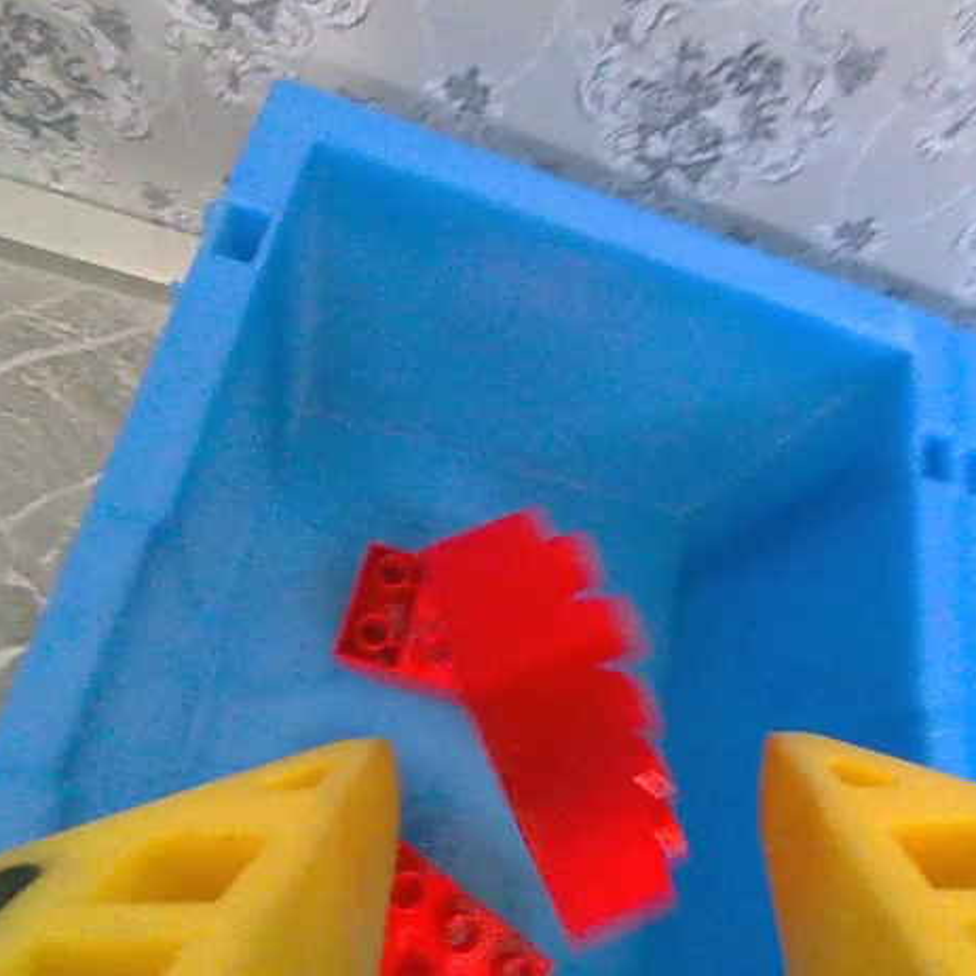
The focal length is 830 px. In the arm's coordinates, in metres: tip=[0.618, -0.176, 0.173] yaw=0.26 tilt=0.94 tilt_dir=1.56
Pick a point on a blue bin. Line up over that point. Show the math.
Blue bin: pixel (894, 533)
Going straight down, the gripper lands at: (389, 828)
Offset right in the image: about 0.082 m
Offset up in the image: about 0.053 m
Image right, in the arm's axes = (cos(yaw), sin(yaw)) = (cos(0.26), sin(0.26)) = (0.966, 0.257)
Image up, in the arm's axes = (-sin(yaw), cos(yaw)) = (-0.257, 0.966)
Move = offset right * image right + offset up * image up = 0.082 * (0.966, 0.257) + 0.053 * (-0.257, 0.966) = (0.066, 0.072) m
New position = tip + move = (0.618, -0.176) + (0.066, 0.072) = (0.684, -0.104) m
Length of the move = sqrt(0.066^2 + 0.072^2) = 0.098 m
Lined up before moving (within 0.02 m)? 0.098 >= 0.02, so no
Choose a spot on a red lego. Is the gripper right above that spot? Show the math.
Red lego: pixel (442, 932)
Going straight down, the gripper lands at: (389, 828)
Offset right in the image: about 0.012 m
Offset up in the image: about -0.023 m
Image right, in the arm's axes = (cos(yaw), sin(yaw)) = (cos(0.26), sin(0.26)) = (0.966, 0.257)
Image up, in the arm's axes = (-sin(yaw), cos(yaw)) = (-0.257, 0.966)
Move = offset right * image right + offset up * image up = 0.012 * (0.966, 0.257) + (-0.023) * (-0.257, 0.966) = (0.018, -0.019) m
New position = tip + move = (0.618, -0.176) + (0.018, -0.019) = (0.636, -0.195) m
Length of the move = sqrt(0.018^2 + (-0.019)^2) = 0.026 m
Lined up (within 0.02 m)? 0.026 >= 0.02, so no
